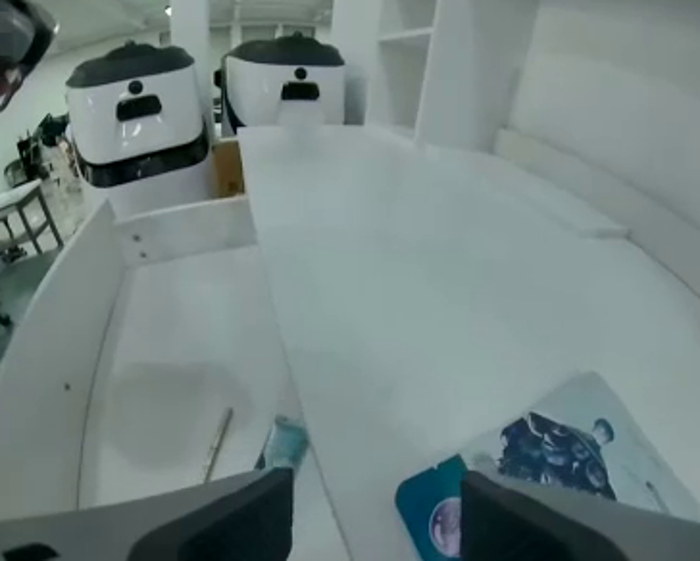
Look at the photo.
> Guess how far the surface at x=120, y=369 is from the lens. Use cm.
The camera is 27.5 centimeters from the surface at x=120, y=369.
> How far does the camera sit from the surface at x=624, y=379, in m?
I'd say 0.148 meters.
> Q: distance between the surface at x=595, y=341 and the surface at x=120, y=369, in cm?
I get 46.6 centimeters.
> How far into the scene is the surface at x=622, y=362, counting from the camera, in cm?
16.0 centimeters, roughly.
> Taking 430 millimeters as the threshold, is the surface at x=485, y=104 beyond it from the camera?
Yes.
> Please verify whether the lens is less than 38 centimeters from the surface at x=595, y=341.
Yes.
